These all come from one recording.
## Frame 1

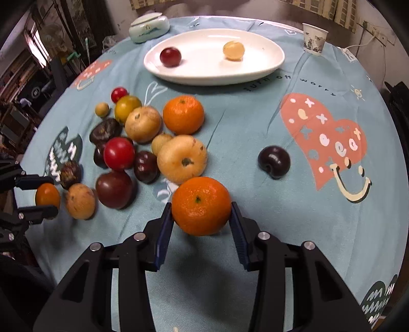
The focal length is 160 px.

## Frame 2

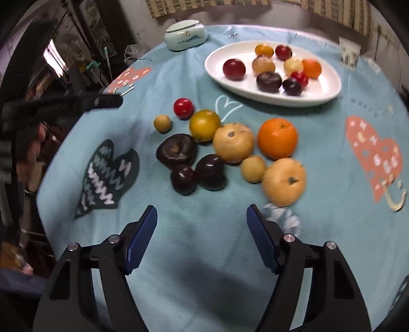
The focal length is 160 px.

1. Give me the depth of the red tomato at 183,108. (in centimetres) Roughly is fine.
Approximately 21cm
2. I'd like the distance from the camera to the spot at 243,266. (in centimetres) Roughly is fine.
Approximately 12cm
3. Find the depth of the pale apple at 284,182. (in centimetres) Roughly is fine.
Approximately 12cm
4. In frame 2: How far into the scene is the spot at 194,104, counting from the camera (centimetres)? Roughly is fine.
Approximately 23cm
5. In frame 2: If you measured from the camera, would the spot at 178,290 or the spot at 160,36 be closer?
The spot at 178,290
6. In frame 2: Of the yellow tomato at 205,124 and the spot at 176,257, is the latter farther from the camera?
No
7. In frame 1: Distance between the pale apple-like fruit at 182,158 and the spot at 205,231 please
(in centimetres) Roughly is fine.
Approximately 6cm
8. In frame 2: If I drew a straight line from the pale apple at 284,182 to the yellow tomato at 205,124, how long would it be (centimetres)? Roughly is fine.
Approximately 10cm
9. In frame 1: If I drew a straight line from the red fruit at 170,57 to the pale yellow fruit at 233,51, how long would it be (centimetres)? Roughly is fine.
Approximately 10cm
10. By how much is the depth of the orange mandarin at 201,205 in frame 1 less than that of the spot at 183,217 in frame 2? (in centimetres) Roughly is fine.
6cm
